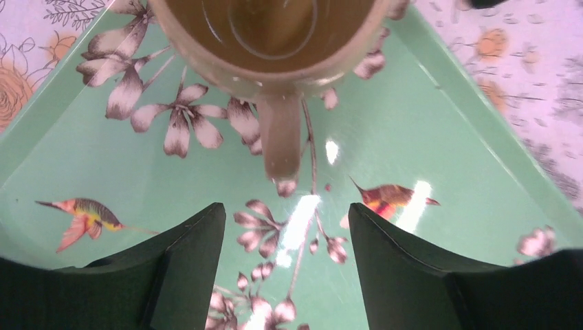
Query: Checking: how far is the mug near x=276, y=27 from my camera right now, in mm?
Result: 166 mm.
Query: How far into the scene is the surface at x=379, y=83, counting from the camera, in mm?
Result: 193 mm.
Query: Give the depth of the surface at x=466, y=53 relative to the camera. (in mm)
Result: 195 mm.
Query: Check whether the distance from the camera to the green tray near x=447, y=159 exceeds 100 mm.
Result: Yes.
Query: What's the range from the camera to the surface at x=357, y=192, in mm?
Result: 210 mm.
